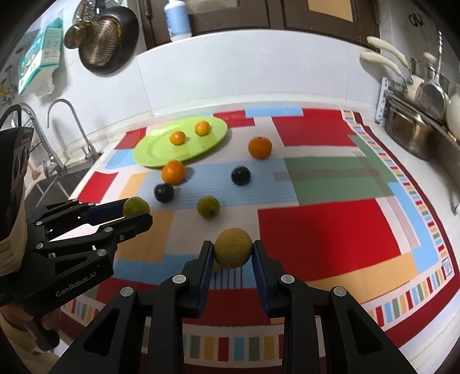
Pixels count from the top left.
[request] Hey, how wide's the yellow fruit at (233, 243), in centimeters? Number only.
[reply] 2.4
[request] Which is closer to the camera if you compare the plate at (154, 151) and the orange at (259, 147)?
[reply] orange
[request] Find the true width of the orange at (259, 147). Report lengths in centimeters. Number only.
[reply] 3.9
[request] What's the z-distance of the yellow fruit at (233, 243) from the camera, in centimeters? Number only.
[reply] 10.7
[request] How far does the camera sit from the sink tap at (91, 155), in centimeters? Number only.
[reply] 42.3
